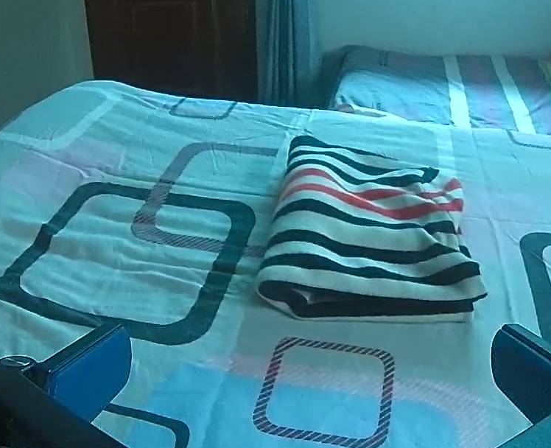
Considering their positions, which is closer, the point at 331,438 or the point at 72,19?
the point at 331,438

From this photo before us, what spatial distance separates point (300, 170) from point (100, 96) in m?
0.482

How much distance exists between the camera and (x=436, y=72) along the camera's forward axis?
1921 mm

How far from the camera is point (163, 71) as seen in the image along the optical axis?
242.0 centimetres

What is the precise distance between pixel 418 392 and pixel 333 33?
194.9 centimetres

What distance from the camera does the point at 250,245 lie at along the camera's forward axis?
2.086 ft

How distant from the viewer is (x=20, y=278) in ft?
1.899

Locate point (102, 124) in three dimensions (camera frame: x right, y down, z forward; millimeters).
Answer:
(-286, -161, 865)

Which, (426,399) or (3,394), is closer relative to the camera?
(3,394)

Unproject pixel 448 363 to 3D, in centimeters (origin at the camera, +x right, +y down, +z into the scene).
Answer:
(15.4, 12.8, 47.1)

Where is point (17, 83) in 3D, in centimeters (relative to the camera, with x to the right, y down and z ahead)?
(-110.5, -58.0, 210.7)

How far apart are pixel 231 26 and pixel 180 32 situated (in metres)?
0.244

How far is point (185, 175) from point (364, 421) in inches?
17.46

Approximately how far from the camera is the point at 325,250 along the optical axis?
54.4 centimetres

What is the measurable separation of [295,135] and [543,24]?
1676 mm

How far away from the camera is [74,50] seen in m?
2.388

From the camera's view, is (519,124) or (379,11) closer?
(519,124)

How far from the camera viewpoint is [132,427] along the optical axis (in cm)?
43.0

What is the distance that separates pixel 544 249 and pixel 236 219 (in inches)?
14.73

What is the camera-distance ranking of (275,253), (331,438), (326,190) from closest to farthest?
(331,438)
(275,253)
(326,190)

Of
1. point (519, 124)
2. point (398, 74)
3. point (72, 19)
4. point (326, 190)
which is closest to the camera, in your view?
point (326, 190)

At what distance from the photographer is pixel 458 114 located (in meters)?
1.599

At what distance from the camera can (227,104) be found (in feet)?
3.092
